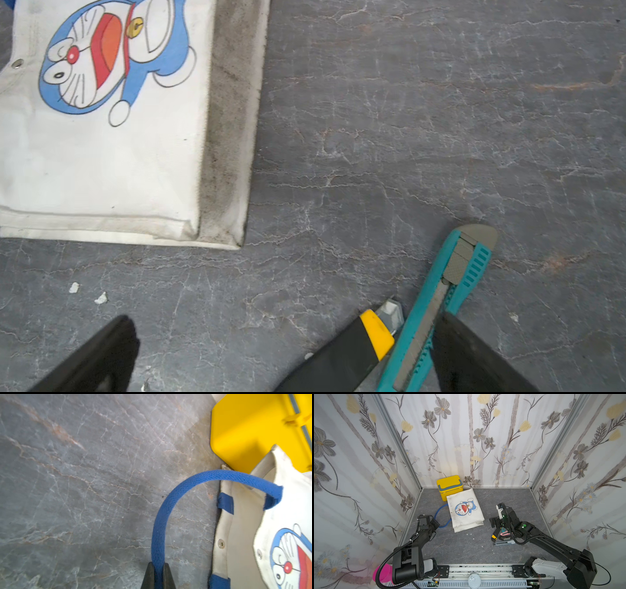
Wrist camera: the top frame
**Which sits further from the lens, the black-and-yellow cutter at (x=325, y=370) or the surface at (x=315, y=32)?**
the surface at (x=315, y=32)

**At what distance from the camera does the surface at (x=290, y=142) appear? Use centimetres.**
30.6 centimetres

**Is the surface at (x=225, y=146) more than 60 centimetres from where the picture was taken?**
no

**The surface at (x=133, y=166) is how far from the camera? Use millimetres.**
193 millimetres

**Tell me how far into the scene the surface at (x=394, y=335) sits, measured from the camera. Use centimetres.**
26.2 centimetres

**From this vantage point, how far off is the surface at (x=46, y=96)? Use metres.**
0.230 metres

